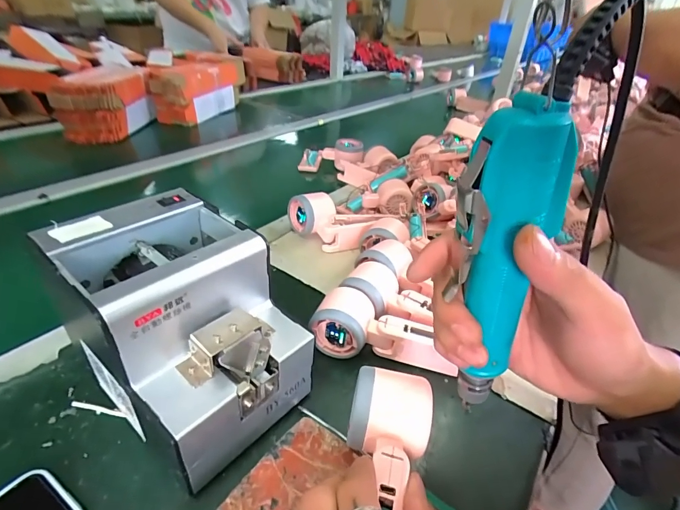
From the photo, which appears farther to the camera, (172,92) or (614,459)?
(172,92)

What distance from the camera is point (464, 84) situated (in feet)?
5.934

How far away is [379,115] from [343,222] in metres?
0.941

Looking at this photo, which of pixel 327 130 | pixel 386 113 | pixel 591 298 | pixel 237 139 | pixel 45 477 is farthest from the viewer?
pixel 386 113

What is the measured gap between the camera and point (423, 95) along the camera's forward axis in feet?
4.898

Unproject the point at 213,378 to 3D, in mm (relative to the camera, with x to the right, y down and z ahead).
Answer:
(-88, 86, 267)

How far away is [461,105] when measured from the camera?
1339mm

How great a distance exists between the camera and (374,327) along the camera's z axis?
37.7 centimetres

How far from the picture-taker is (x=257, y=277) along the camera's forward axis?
0.319 metres

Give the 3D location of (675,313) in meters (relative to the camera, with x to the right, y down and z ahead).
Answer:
(0.502, 0.088, 0.556)

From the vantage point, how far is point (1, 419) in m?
0.308

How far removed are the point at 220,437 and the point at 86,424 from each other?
0.134 m

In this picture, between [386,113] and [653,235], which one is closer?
[653,235]

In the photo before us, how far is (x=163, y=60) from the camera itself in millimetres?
1041

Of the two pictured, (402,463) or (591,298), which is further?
(402,463)

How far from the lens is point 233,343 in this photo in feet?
0.878

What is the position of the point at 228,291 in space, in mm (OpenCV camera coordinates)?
(-91, 30, 316)

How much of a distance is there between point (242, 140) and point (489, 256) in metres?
0.785

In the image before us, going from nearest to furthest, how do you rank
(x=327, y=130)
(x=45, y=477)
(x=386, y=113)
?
(x=45, y=477)
(x=327, y=130)
(x=386, y=113)

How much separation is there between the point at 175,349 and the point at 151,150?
0.855 m

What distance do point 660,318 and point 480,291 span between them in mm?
540

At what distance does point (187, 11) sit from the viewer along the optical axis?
1347 mm

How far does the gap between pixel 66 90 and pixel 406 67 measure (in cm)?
159.3
